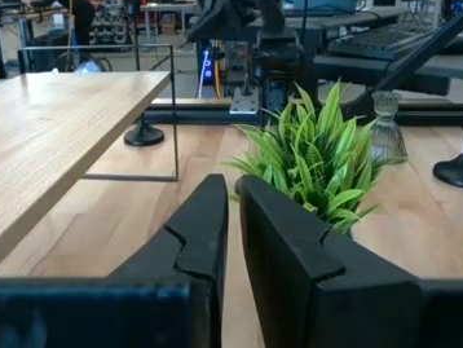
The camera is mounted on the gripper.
Operator: For alignment with the plant, what lateral step should the arm take (cm)?
Robot: Close to 6.9 centimetres to the right.
Operator: After a 13 centimetres push forward along its pointing axis, is the end effector still shy of the plant?
Robot: Yep
